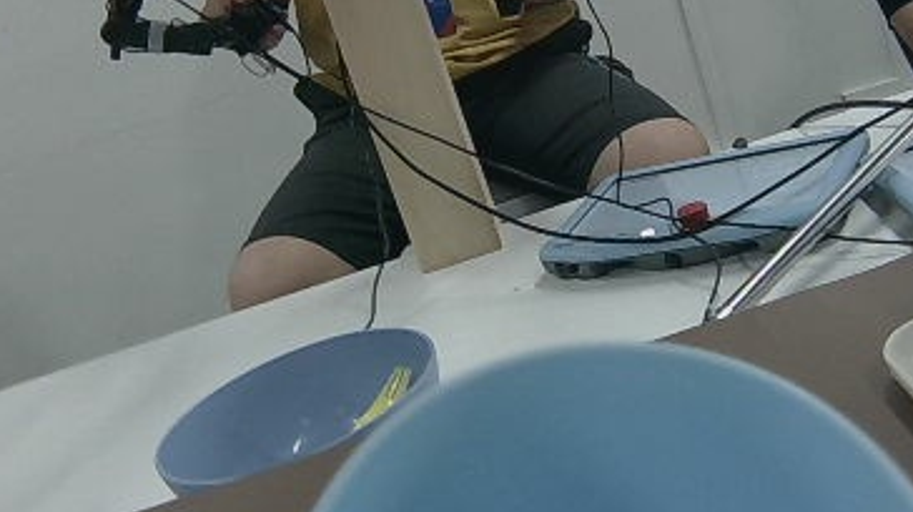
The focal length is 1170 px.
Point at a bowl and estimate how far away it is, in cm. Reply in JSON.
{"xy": [329, 390], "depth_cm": 85.7}
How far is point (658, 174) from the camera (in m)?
1.235
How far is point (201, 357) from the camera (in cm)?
124.8
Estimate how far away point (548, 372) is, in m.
0.210
